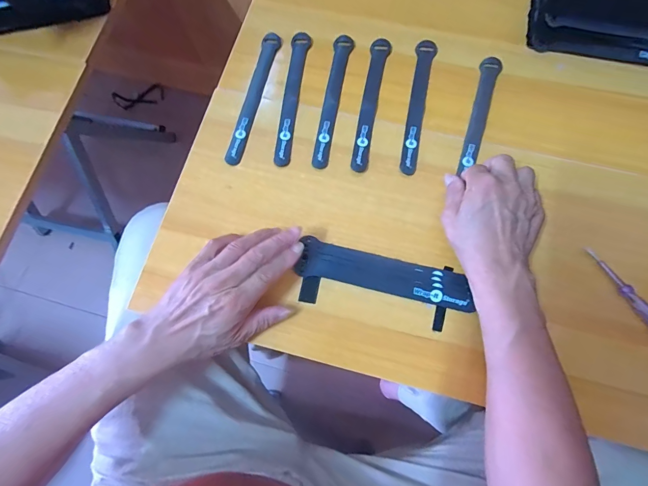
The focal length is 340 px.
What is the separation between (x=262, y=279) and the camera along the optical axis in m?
0.331

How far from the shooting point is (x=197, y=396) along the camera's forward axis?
40.1 cm

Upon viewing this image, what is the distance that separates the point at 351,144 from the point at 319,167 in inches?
1.97

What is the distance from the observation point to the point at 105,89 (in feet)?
3.304

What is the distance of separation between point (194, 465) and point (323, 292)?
0.806 ft

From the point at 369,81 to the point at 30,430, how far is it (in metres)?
0.504

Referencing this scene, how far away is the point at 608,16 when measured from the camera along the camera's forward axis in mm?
420

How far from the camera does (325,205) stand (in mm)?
403

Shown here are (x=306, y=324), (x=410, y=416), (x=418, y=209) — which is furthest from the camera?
(x=410, y=416)

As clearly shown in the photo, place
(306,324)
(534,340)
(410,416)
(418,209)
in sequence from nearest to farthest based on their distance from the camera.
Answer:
(534,340) < (306,324) < (418,209) < (410,416)

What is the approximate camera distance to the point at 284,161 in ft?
1.360

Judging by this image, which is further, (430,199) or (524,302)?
(430,199)

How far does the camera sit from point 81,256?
1.003m

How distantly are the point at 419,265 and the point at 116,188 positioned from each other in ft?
3.492

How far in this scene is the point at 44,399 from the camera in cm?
29.1

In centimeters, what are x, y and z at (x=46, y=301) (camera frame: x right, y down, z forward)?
(-75.9, 16.0, 93.0)

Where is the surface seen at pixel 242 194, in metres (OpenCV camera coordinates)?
(-0.098, -0.058, 0.406)

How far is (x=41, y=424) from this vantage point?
285 mm

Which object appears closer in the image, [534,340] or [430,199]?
[534,340]

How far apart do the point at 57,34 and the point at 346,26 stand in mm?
407

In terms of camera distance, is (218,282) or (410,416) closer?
(218,282)

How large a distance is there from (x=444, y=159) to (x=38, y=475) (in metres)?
0.505

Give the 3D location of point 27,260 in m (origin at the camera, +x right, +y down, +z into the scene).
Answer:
(-0.783, 0.047, 0.898)
